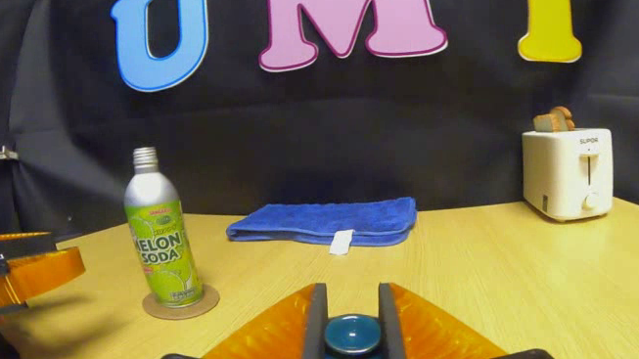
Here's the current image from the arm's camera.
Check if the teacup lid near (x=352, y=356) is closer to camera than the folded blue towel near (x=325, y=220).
Yes

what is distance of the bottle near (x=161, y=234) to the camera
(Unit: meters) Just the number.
0.303

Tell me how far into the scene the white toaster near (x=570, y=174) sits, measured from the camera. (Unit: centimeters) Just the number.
40.2

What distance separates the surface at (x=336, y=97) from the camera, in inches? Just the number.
24.7

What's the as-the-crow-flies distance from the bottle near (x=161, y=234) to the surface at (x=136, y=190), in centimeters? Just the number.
5.9

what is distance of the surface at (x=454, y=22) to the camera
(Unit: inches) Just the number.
20.1

